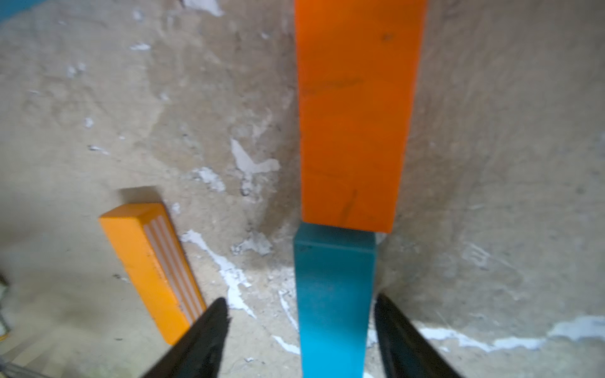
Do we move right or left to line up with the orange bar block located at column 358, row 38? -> Right
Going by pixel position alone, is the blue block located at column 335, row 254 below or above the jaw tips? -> Above
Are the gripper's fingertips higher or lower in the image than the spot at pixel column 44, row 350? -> Higher
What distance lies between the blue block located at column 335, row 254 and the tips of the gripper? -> 1.5 inches
